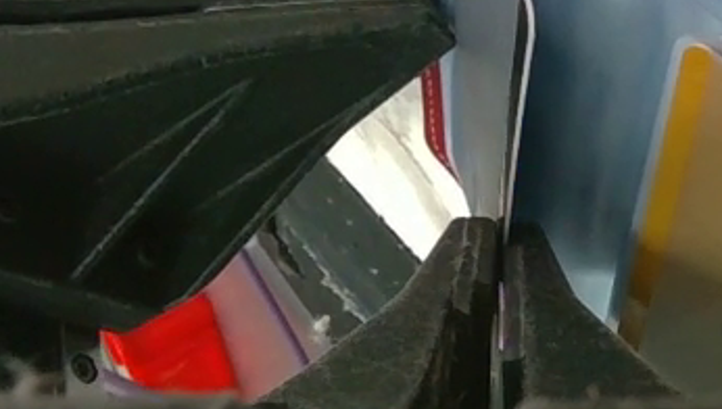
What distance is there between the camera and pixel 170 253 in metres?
0.188

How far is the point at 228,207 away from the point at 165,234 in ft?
0.042

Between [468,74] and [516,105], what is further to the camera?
[468,74]

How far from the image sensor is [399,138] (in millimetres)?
243

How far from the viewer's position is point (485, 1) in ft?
0.465

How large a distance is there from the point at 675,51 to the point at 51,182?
0.111m

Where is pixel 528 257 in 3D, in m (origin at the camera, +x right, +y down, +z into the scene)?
(0.023, 0.007, 0.120)

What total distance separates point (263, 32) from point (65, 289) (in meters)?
0.058

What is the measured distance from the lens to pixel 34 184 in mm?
168

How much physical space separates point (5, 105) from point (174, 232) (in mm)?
53

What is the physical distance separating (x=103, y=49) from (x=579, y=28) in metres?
0.074

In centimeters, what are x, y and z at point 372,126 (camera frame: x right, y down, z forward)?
(0.4, -2.2, 25.7)

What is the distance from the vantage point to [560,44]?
0.127 m

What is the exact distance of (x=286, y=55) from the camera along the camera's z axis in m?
0.158

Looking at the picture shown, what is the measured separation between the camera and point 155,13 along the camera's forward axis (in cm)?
15.7

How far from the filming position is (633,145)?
0.404 feet

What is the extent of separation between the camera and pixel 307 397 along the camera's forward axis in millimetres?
80

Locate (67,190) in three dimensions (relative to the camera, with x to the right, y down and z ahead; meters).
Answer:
(-0.050, -0.003, 0.171)
